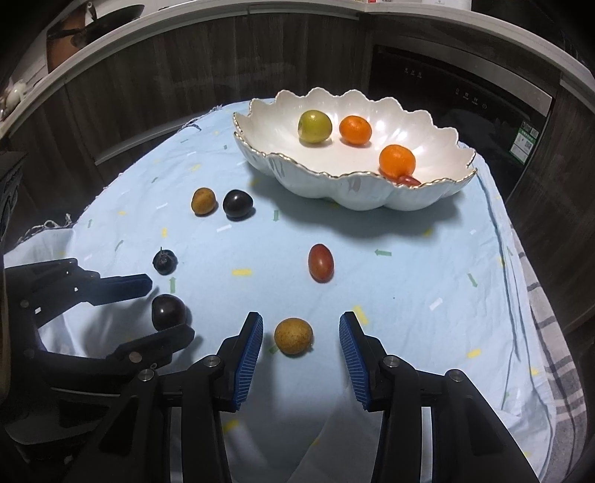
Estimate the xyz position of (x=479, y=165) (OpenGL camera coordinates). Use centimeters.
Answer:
(30.7, 15.6, -28.2)

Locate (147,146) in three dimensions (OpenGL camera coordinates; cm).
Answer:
(-49.6, 35.2, -55.5)

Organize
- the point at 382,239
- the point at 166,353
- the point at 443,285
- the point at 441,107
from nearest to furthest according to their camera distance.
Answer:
the point at 166,353
the point at 443,285
the point at 382,239
the point at 441,107

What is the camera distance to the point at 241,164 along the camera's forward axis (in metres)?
0.27

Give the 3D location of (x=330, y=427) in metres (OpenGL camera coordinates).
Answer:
(0.017, -0.100, -0.105)

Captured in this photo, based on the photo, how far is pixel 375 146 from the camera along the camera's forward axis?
294 millimetres

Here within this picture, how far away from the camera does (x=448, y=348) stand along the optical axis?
130mm

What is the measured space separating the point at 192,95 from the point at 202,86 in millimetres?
42

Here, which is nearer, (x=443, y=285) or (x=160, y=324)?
(x=160, y=324)

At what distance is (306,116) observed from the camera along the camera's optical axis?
0.26 metres

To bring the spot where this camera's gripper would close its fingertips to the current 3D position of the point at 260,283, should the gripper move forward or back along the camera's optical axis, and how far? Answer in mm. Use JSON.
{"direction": "forward", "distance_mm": 37}

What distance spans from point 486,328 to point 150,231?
0.32 m

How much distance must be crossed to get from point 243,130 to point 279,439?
26.9cm

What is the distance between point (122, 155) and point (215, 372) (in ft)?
2.65

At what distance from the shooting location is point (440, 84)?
36.8 centimetres

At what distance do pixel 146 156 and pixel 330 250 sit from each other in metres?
0.34

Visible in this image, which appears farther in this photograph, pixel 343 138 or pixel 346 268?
pixel 343 138

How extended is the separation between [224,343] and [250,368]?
1.6 centimetres

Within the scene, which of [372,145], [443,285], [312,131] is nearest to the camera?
[443,285]

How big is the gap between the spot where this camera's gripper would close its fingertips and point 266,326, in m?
0.03

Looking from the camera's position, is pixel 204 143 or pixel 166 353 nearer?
pixel 166 353

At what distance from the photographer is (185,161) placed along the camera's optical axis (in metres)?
0.28

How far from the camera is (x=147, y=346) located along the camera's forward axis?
0.09 metres

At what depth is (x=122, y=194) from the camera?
23.8cm

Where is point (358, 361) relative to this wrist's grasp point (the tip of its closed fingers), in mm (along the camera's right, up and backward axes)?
(22, -6, 46)

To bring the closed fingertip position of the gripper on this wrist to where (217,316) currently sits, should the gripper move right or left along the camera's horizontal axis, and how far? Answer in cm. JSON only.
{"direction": "left", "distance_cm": 5.9}

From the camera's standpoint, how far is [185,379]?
65mm
